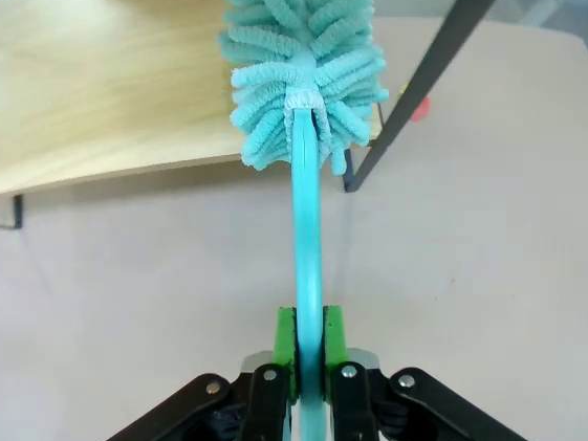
Comparing how far the spot at pixel x=407, y=348 and the duster near x=304, y=64 are from the camera, the nearer is the duster near x=304, y=64.
The straight-line distance between the duster near x=304, y=64 and the spot at pixel x=407, y=348 is 32.4 centimeters.
Checking the spot at pixel x=317, y=427 against the spot at pixel x=21, y=301, the farther from the camera turns out to be the spot at pixel x=21, y=301.
